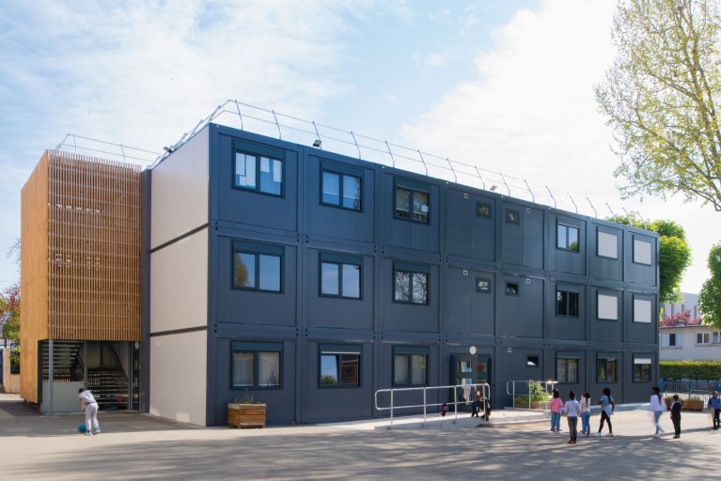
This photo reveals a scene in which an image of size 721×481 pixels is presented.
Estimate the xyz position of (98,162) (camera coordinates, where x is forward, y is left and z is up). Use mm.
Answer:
(28109, 9766, 2888)

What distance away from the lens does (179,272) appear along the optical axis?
25609 millimetres

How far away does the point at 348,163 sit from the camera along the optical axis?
2728 centimetres

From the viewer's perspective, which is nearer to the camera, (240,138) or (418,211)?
(240,138)

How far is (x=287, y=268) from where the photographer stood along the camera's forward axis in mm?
25156

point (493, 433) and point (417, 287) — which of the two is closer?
point (493, 433)

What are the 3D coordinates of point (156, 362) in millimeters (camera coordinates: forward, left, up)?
(27141, 7334, -4377)

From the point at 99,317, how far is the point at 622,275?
26.1 meters

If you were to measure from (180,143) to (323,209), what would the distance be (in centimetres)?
583

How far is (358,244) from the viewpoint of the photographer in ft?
89.6

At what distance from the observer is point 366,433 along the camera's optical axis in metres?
22.4

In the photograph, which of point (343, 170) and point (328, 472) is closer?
point (328, 472)

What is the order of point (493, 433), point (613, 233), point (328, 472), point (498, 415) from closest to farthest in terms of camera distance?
point (328, 472)
point (493, 433)
point (498, 415)
point (613, 233)

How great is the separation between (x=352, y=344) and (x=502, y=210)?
10370 mm

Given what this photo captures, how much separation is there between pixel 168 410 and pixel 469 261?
1331cm

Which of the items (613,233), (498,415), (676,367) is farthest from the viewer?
(676,367)

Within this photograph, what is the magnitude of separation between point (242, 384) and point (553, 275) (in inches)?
678

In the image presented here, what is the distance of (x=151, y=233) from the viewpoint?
93.4ft

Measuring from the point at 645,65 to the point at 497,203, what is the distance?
370 inches

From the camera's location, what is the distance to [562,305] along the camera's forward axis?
117 ft

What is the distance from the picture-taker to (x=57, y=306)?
87.3 ft

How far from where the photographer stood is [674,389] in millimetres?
48156

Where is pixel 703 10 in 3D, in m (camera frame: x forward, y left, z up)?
(24.17, -10.99, 7.36)
